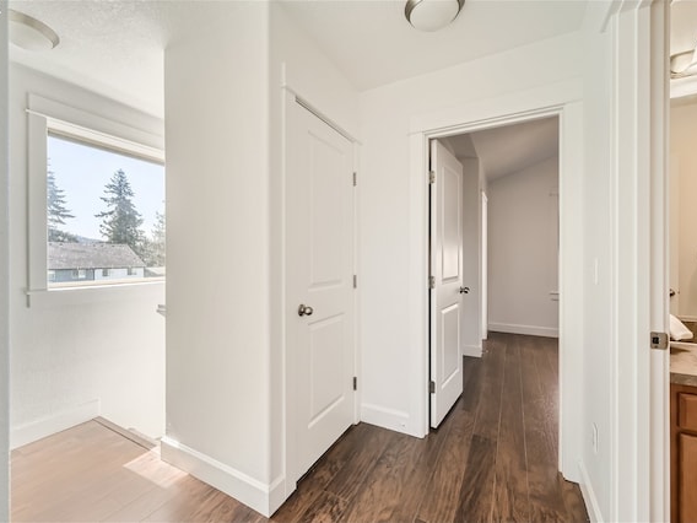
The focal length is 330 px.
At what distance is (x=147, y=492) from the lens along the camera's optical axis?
5.44 feet

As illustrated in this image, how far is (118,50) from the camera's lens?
75.3 inches

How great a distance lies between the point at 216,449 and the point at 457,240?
2.28m

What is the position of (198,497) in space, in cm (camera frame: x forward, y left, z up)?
(163, 75, -117)

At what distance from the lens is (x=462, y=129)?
6.93 ft

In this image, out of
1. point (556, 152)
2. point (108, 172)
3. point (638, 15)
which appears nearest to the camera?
point (638, 15)

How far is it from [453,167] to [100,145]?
2801mm

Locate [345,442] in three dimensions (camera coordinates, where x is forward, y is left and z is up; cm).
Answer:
(214, 2, -116)

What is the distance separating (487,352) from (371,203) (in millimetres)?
2869

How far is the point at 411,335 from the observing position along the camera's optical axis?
2240 mm

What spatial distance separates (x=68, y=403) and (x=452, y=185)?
329cm

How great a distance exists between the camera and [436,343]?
2.32 m

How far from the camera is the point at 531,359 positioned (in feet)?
12.9

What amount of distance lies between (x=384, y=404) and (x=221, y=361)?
1.22 m

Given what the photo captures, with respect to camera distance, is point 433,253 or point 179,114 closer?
point 179,114

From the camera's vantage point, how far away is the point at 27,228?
2134 millimetres

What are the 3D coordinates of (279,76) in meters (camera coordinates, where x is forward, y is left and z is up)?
(1.59, 0.33, 0.89)

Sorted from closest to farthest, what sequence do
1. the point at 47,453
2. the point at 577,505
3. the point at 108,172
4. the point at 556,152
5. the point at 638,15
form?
the point at 638,15, the point at 577,505, the point at 47,453, the point at 108,172, the point at 556,152

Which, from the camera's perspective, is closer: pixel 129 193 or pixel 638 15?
pixel 638 15

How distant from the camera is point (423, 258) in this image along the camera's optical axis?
88.2 inches

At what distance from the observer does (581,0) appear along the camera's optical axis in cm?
159

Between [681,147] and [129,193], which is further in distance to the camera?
[129,193]

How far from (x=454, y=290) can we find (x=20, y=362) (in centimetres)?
311
